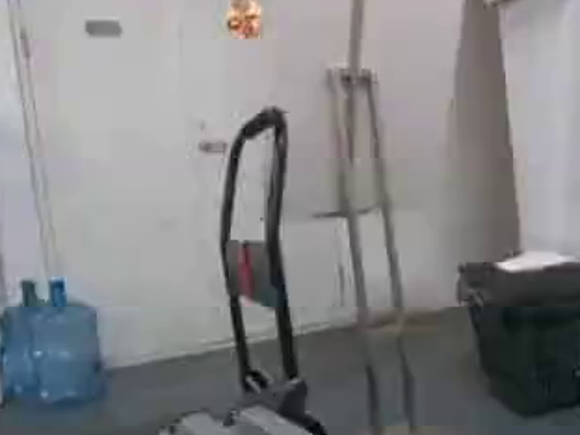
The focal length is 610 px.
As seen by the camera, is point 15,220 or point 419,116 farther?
point 15,220

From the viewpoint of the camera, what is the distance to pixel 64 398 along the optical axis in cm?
249.4

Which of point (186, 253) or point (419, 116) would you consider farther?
point (186, 253)

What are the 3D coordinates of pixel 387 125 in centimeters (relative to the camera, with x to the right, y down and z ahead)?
(26.7, -24.7, 162.5)

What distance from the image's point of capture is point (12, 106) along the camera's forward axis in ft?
9.745

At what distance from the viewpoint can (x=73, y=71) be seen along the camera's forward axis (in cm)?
303.6

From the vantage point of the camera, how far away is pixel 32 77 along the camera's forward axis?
299.5 cm

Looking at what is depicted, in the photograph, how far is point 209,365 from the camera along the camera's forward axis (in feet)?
9.364

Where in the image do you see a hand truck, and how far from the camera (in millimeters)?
(261, 255), 1279 millimeters

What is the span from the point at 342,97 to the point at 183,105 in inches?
67.80

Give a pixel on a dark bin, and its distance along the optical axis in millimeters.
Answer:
(528, 328), 1619 millimeters

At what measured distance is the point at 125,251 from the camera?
304.3cm

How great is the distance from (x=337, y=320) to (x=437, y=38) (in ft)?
5.990

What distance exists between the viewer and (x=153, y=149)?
121.82 inches

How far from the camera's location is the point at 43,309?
2533mm

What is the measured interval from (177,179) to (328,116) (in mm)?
1694

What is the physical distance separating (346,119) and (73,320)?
1501 mm

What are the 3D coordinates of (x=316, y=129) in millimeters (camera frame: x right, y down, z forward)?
(74, -218, 1529)
